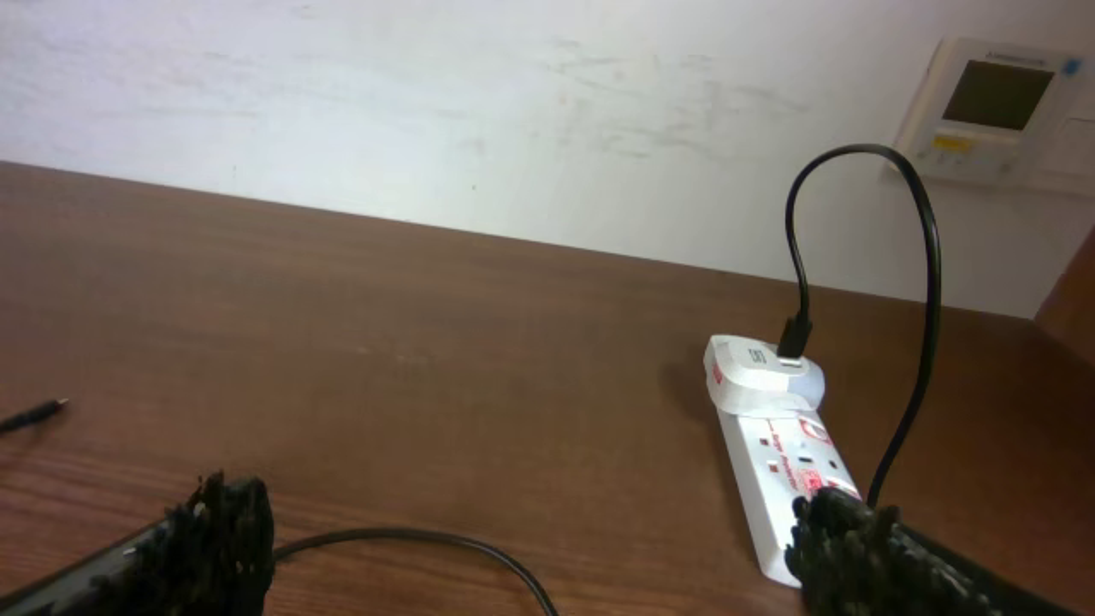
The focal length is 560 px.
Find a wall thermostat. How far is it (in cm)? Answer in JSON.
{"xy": [986, 120], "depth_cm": 52.4}
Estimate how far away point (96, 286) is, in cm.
43.3
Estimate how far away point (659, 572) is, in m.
0.28
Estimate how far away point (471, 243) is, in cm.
60.4
